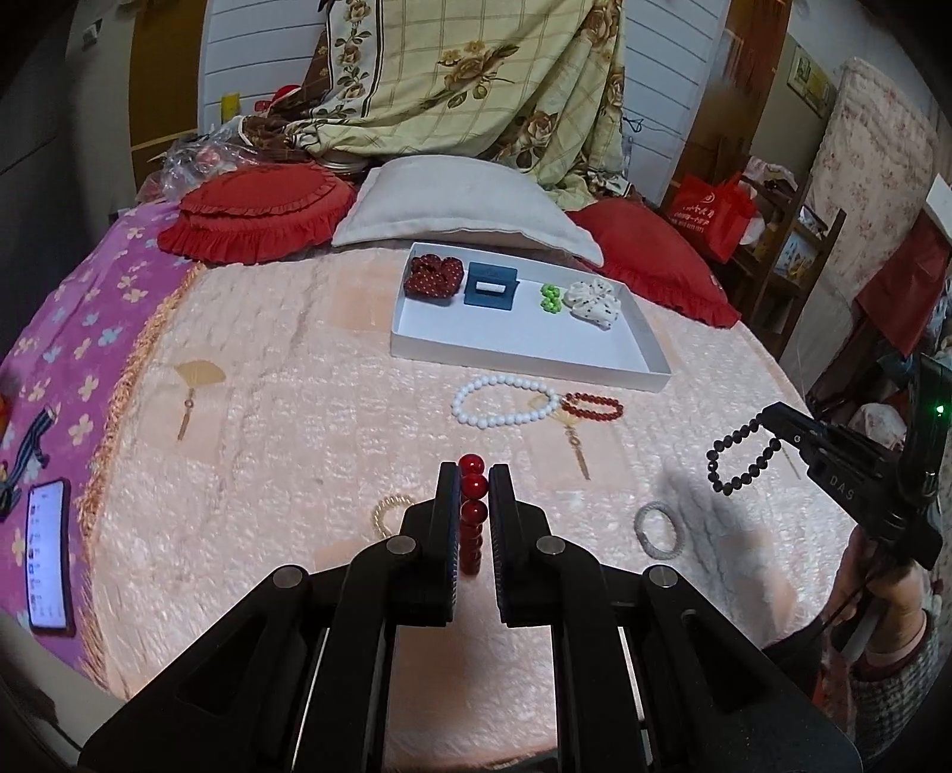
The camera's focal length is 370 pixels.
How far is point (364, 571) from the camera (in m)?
0.07
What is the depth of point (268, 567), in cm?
21.2
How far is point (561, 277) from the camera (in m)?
0.54
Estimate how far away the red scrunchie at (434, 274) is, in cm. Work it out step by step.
True size ≈ 6.7 cm
Edge pixels: (408, 273), (461, 282)
Apparent size = √((461 - 408)² + (282 - 273)²) = 54 px
Depth = focal length · true size / apparent size = 370 · 6.7 / 54 = 45.9 cm
